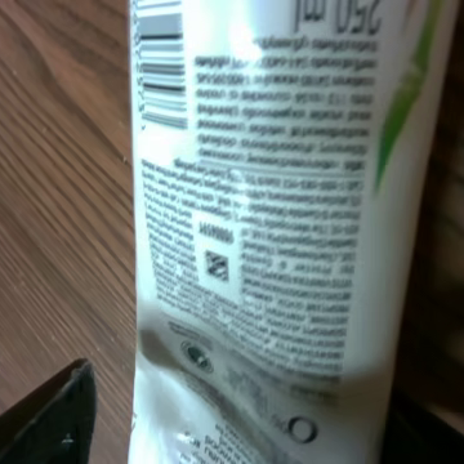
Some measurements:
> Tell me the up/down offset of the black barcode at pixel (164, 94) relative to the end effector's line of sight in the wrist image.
up: 0.064 m
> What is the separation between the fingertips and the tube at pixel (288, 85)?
0.069 m
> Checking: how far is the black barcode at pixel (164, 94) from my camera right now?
0.061 m
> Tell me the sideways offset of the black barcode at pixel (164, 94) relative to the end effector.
left: 0.007 m
